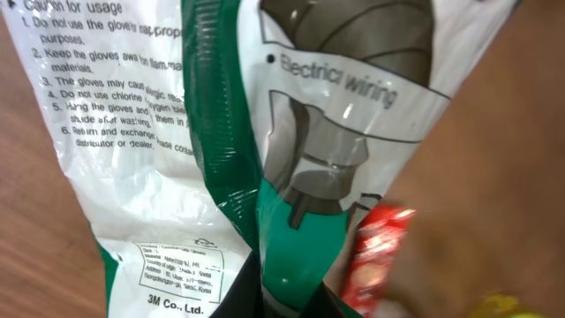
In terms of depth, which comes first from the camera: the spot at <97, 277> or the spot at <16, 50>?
The spot at <16, 50> is nearer.
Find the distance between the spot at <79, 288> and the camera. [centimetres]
The camera is 17.2 centimetres from the spot at <79, 288>.
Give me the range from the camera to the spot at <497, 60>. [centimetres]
That's 19.8 centimetres.
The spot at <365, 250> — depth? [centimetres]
20.3 centimetres or so.
